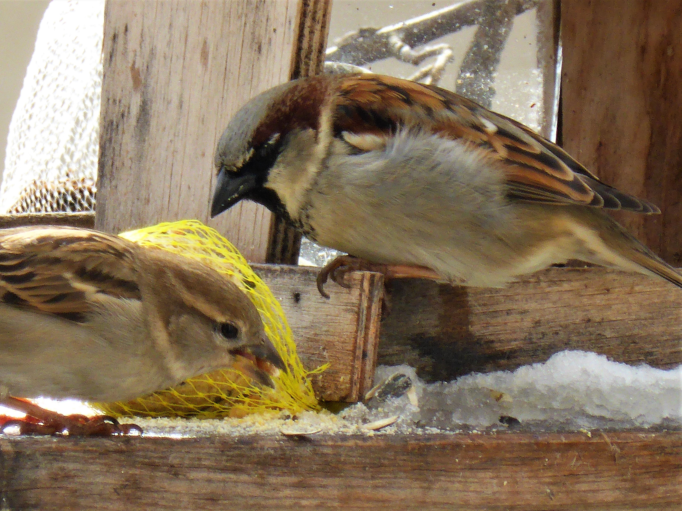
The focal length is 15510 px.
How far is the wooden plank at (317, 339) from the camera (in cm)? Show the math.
Endpoints: (318, 268), (319, 398)
Real span ~ 3.3 cm
Span in pixels = sqrt((319 - 318)**2 + (398 - 268)**2) = 130 px
Distance = focal length * real span / span in pixels = 15510 * 3.3 / 130 = 393.7 cm
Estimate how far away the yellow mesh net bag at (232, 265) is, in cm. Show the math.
Endpoints: (90, 404), (318, 404)
Real span ~ 5.8 cm
Span in pixels = 318 - 90 = 228 px
Distance = focal length * real span / span in pixels = 15510 * 5.8 / 228 = 394.6 cm
